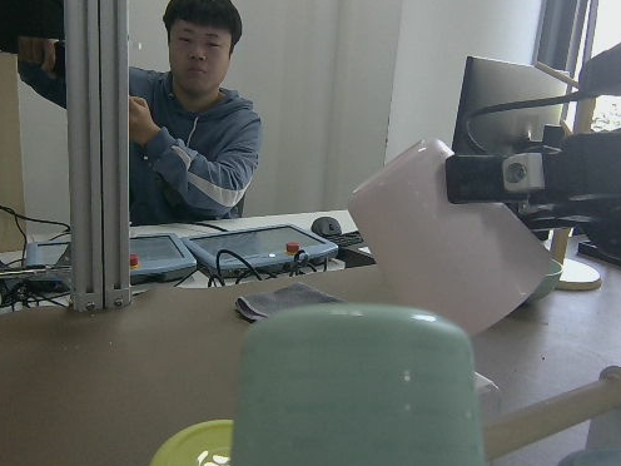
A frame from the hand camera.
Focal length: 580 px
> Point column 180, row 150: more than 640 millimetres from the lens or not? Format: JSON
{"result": true}
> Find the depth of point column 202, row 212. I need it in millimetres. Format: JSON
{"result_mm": 1509}
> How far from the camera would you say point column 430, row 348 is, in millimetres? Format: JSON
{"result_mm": 106}
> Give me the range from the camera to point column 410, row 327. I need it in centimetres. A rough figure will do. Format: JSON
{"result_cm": 11}
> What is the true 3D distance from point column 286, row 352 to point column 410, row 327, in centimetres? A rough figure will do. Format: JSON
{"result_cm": 2}
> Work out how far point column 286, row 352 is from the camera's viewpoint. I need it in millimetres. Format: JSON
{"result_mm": 105}
